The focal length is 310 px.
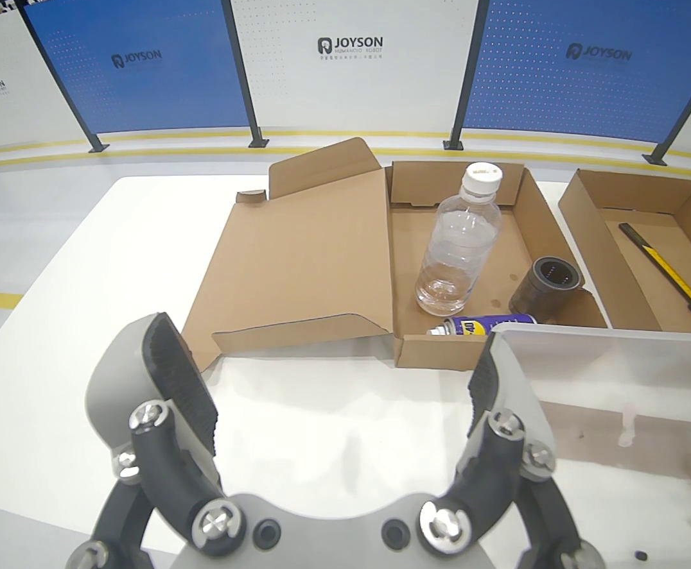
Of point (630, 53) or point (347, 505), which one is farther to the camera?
point (630, 53)

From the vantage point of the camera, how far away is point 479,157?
7.269 feet

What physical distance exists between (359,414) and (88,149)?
3.485m

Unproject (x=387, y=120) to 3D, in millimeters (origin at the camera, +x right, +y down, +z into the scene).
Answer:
(298, -1169, 2304)

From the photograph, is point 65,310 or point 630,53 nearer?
point 65,310

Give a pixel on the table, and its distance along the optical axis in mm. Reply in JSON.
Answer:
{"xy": [53, 326], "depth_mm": 404}

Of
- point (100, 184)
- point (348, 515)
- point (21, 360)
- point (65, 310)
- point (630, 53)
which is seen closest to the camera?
point (348, 515)

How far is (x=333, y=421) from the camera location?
313 mm

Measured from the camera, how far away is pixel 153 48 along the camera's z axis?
2067 mm

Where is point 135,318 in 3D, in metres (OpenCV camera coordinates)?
(-0.294, 0.046, 0.407)

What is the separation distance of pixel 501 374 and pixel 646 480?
1.102ft

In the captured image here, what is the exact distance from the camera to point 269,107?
7.608ft

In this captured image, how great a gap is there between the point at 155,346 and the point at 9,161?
4127 millimetres

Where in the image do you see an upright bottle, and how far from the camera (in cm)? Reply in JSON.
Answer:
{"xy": [461, 247], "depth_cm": 30.6}

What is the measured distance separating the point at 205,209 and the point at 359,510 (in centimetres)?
53.2

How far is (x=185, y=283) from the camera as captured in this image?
1.462 feet

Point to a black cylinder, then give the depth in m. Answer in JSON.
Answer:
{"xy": [546, 285], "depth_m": 0.337}

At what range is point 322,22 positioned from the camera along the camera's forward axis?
191.9 cm

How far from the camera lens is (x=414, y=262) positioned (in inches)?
18.03

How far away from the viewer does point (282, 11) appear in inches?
74.45
